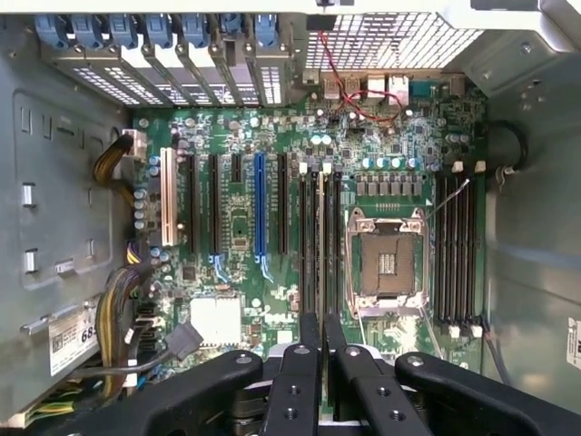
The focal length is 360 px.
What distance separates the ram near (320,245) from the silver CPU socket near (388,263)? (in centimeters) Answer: ~6.5cm
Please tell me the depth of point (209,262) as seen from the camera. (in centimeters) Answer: ~32.5cm
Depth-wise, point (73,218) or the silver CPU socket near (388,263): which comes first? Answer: point (73,218)
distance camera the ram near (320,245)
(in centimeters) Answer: ~32.3cm
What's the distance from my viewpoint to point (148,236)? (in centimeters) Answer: ~32.2cm
